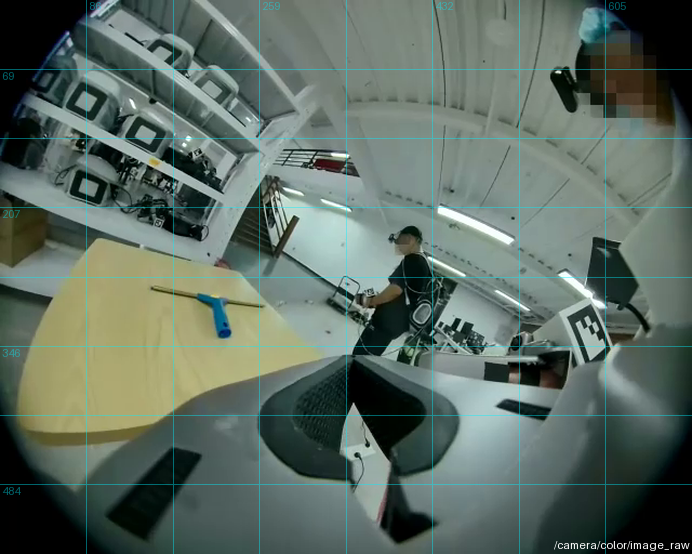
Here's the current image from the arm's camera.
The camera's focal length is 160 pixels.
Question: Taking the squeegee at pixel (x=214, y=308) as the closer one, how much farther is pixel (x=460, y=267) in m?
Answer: Approximately 3.71 m.

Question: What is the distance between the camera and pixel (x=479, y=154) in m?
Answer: Approximately 1.30 m.

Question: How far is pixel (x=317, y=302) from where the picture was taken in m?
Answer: Approximately 3.58 m.

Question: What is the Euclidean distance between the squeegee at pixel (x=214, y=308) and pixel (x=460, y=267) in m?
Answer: Approximately 5.06 m.

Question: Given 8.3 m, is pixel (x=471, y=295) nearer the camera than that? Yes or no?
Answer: Yes.

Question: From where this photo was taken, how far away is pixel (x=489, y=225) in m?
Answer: Approximately 1.76 m.

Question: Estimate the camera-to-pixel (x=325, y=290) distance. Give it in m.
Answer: Approximately 4.49 m.

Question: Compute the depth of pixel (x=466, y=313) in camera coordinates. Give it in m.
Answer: Approximately 4.22 m.

